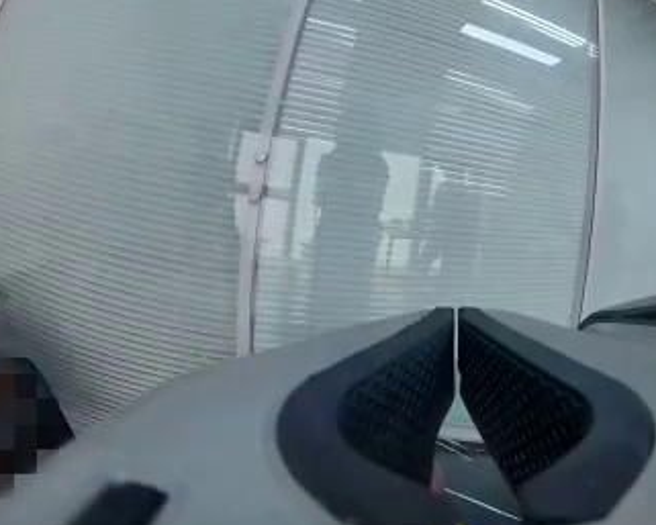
The picture puts the spot at (x=526, y=176) at a depth of seventy-six centimetres.
The picture puts the spot at (x=567, y=313) at a depth of eighty-nine centimetres.
The picture puts the spot at (x=452, y=123) at a depth of seventy-three centimetres.
The picture puts the spot at (x=509, y=260) at a depth of eighty-three centimetres.
The picture puts the spot at (x=448, y=115) at a depth of seventy-three centimetres.
